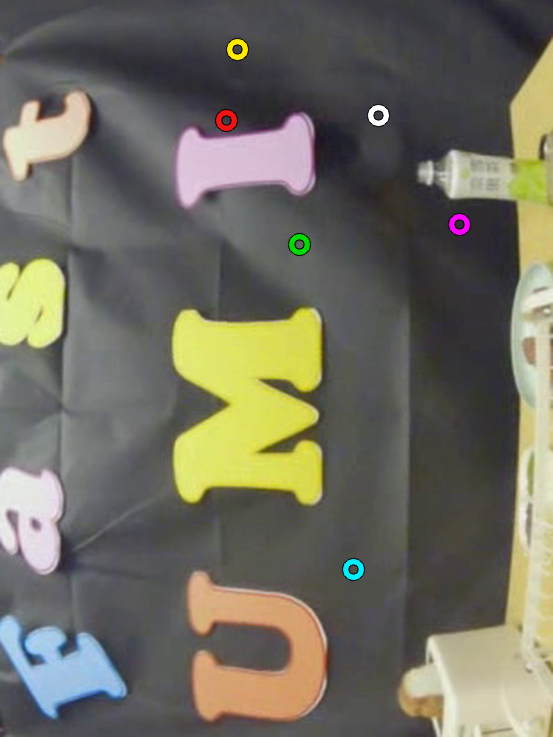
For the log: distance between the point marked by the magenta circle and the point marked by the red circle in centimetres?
53.9

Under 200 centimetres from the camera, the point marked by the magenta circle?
Yes.

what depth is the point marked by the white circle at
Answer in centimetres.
98.6

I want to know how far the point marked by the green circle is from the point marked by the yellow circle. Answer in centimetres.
44.8

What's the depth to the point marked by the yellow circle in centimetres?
103.8

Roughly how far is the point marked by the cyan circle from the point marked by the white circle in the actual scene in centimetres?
83.2

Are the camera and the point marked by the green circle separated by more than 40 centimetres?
Yes.

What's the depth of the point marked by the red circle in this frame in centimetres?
103.4

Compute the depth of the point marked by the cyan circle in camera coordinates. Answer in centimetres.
97.5

